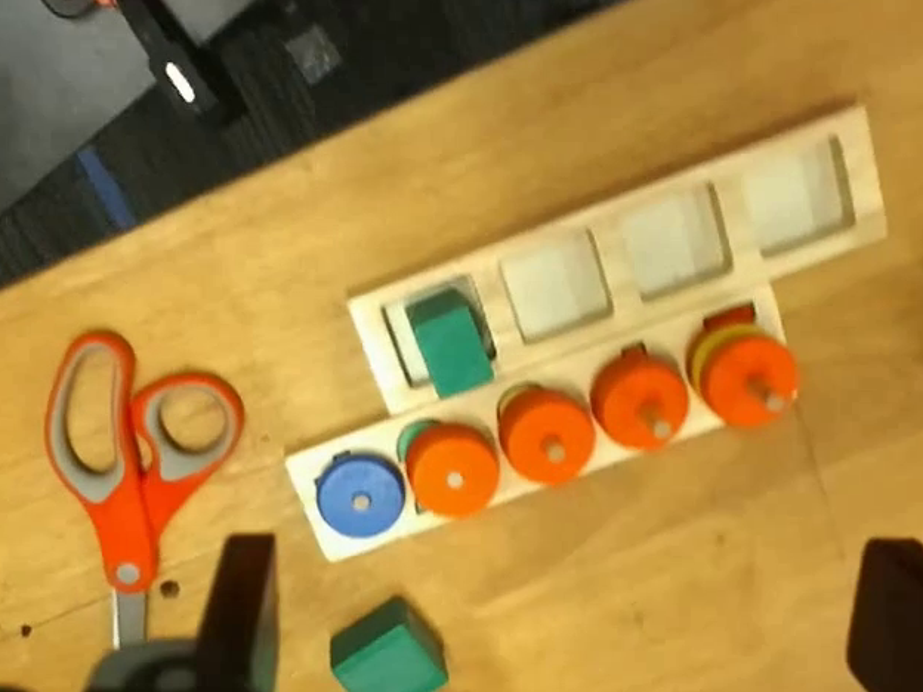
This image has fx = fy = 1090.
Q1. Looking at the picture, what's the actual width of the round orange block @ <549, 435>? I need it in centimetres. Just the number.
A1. 4.0

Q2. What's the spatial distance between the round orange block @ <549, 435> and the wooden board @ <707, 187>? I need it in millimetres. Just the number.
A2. 117

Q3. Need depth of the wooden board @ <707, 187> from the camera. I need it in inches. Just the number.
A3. 17.0

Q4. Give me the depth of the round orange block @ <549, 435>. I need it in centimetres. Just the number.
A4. 44.3

